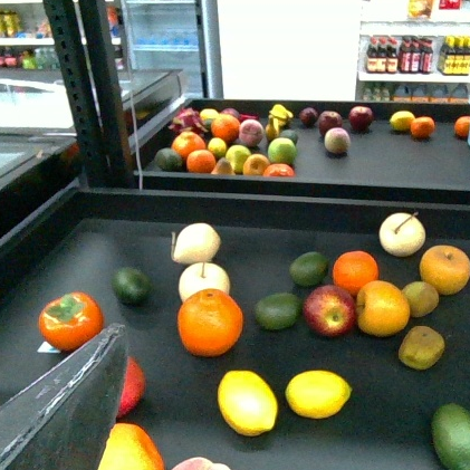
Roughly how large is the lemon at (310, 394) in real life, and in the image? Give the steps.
Physical size ≈ 8.3 cm
Endpoints: (285, 394), (349, 394)
Size in pixels = 349 − 285 = 64 px
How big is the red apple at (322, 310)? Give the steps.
Physical size ≈ 8.0 cm
Endpoints: (303, 310), (355, 310)
Size in pixels = 355 − 303 = 52 px
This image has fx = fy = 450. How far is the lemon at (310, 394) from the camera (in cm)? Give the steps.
Distance from the camera = focal length × physical size ÷ size in pixels = 450 × 8.3 ÷ 64 = 58.4 cm
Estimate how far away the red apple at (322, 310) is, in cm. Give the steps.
Distance from the camera = focal length × physical size ÷ size in pixels = 450 × 8.0 ÷ 52 = 69.2 cm
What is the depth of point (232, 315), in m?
0.644
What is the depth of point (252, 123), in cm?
156.2
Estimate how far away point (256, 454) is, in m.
0.533
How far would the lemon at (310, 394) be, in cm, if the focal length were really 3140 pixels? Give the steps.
Distance from the camera = focal length × physical size ÷ size in pixels = 3140 × 8.3 ÷ 64 = 407.2 cm
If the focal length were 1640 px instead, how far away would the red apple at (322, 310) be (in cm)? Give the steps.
Distance from the camera = focal length × physical size ÷ size in pixels = 1640 × 8.0 ÷ 52 = 252.3 cm
